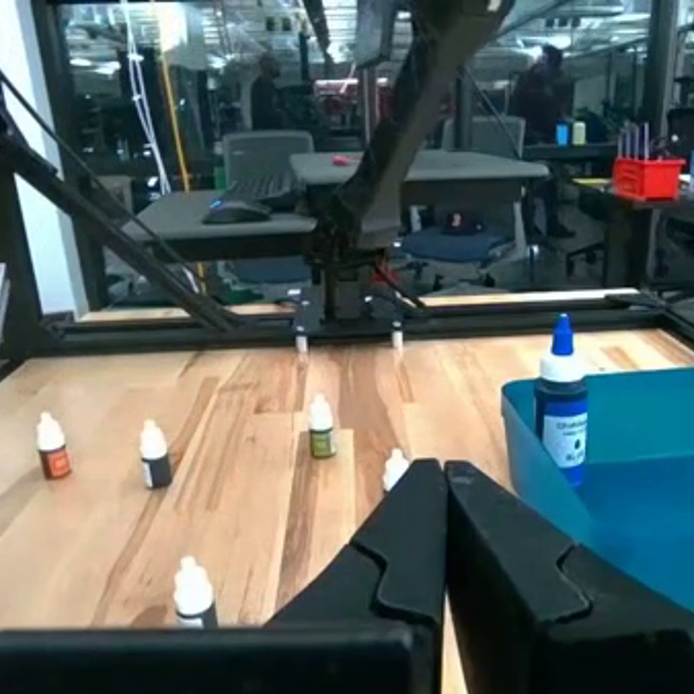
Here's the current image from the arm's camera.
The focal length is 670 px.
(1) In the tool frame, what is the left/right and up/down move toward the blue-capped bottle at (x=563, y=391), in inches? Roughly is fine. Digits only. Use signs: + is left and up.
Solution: -4, -4
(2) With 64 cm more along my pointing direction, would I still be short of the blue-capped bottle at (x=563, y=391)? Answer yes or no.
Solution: No
